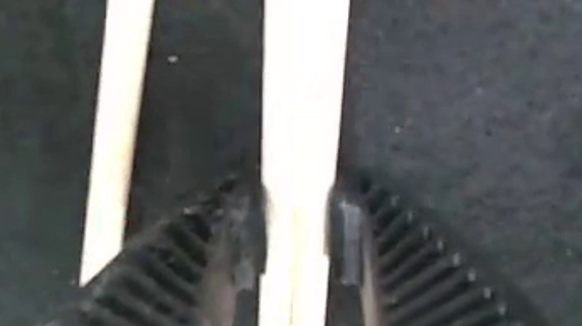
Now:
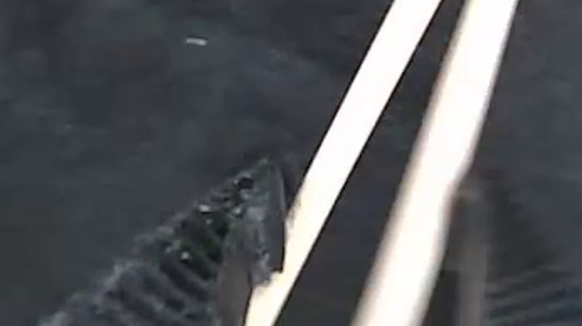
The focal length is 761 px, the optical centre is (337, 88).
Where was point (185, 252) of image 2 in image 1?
on the gripper
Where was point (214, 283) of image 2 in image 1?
on the gripper
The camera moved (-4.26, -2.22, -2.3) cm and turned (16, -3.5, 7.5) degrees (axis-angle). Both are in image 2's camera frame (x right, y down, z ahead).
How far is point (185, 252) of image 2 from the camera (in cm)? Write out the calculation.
In image 1: it moves with the camera, so can't triangulate
Depth ≈ 10.6 cm
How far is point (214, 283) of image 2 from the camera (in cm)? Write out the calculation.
In image 1: it moves with the camera, so can't triangulate
Depth ≈ 10.2 cm
